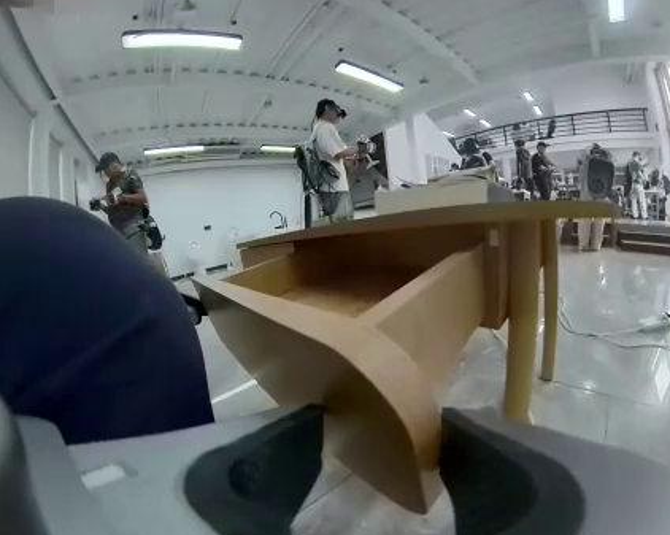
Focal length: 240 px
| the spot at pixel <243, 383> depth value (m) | 0.8 |
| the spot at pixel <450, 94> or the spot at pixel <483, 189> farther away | spot at pixel <450, 94> |
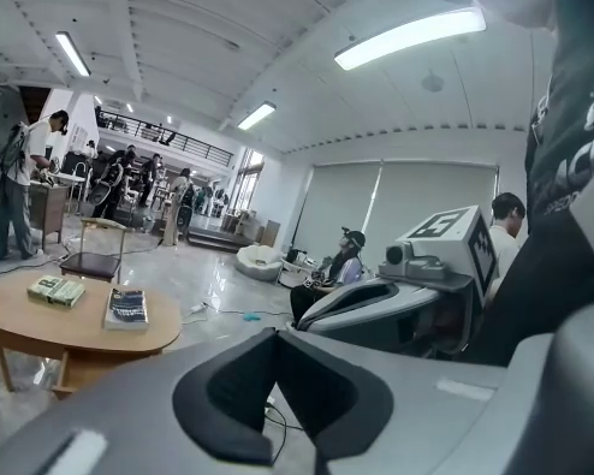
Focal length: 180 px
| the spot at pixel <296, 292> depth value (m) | 1.8 |
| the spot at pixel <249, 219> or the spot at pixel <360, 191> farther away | spot at pixel <249, 219> |
